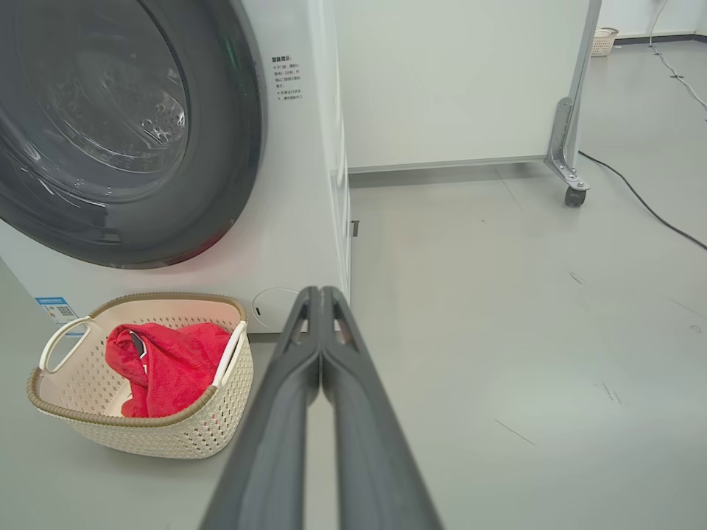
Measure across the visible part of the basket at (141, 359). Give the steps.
True span ≈ 24.2 cm
Edge pixels: (134, 453), (146, 293)
Span in the image = √((146 - 134)² + (453 - 293)²) = 160 px
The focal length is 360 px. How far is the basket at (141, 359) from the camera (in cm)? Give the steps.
Depth = focal length × true span / span in the image = 360 × 24.2 / 160 = 54.5 cm
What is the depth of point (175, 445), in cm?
45.2
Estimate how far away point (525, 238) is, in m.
0.81
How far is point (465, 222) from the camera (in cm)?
89.8
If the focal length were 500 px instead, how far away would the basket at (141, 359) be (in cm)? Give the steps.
Depth = focal length × true span / span in the image = 500 × 24.2 / 160 = 75.6 cm
